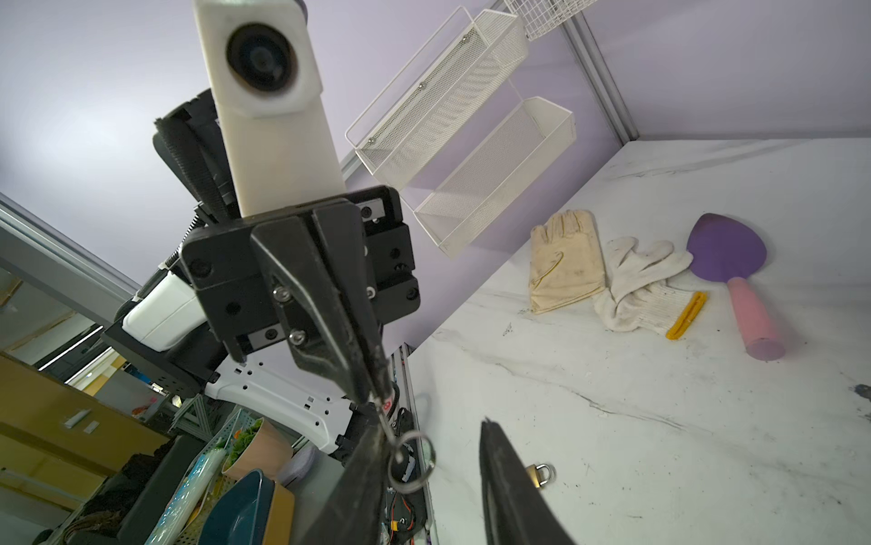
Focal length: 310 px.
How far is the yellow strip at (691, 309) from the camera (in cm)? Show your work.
Physical span ≈ 6.7 cm
Endpoints: (671, 339), (704, 292)
Span in the image = sqrt((704 - 671)^2 + (339 - 292)^2) = 57 px
Distance = focal length * physical span / span in the image = 310 * 6.7 / 57 = 36.4 cm
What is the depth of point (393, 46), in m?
0.585
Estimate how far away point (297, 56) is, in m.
0.111
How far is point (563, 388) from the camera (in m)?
0.425
